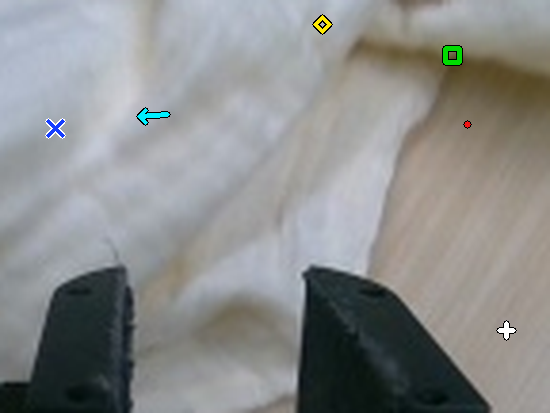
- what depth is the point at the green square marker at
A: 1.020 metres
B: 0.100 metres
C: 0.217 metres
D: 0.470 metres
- C
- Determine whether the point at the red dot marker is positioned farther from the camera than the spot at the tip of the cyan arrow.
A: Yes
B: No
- A
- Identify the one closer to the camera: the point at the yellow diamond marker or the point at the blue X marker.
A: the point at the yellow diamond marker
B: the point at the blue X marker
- B
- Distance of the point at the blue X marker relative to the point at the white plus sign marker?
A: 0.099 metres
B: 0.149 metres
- A
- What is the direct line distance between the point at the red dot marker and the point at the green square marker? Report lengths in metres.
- 0.020 metres.
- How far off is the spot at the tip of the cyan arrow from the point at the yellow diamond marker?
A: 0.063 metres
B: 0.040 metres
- B
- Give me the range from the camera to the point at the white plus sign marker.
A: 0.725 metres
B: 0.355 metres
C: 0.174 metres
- C
